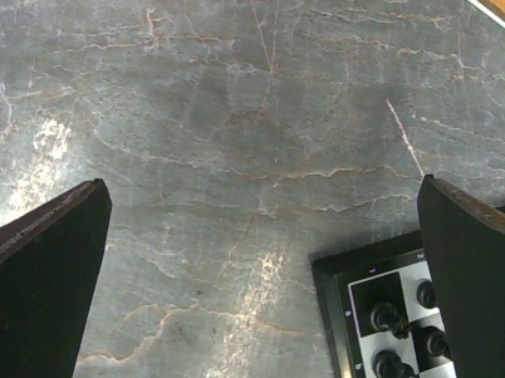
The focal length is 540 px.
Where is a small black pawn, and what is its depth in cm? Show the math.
Pixel: (388, 322)
Edges: (371, 310), (409, 329)
Size in the image = √((409 - 371)² + (329 - 310)²) = 42 px
Physical size ≈ 2.6 cm
Depth = focal length × physical size / size in the image = 540 × 2.6 / 42 = 33.4 cm
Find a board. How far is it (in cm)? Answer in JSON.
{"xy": [369, 275], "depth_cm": 31.4}
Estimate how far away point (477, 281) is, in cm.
10.7
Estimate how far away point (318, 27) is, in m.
0.326
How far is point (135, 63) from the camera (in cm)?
29.9
